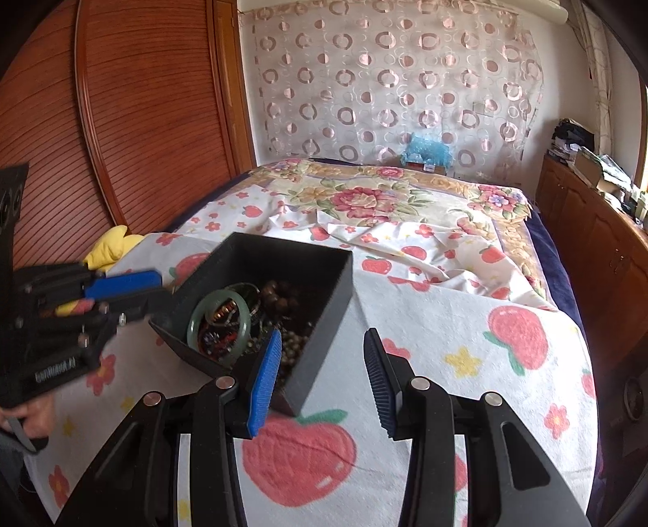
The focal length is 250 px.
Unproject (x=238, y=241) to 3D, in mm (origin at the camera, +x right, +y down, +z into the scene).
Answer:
(-87, -23, 245)

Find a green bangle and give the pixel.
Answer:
(238, 324)

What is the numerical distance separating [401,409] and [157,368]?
8.87 inches

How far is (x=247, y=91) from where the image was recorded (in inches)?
70.26

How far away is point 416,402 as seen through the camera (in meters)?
0.068

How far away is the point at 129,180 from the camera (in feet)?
2.254

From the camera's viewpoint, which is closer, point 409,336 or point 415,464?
point 415,464

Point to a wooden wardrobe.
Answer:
(119,120)

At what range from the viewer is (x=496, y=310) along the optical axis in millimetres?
211

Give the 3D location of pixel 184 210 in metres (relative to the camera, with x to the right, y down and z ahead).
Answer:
(-0.629, -0.244, 0.993)

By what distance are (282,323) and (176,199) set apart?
102.0 cm

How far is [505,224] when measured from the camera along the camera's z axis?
0.837m

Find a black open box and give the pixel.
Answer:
(324, 292)

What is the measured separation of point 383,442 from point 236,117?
7.597 ft

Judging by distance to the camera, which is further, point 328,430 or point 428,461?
point 328,430

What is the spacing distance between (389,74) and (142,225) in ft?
5.946

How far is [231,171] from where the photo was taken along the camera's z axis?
4.114ft

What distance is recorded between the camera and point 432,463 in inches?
1.60

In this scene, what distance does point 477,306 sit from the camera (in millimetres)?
218

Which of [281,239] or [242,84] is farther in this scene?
[242,84]
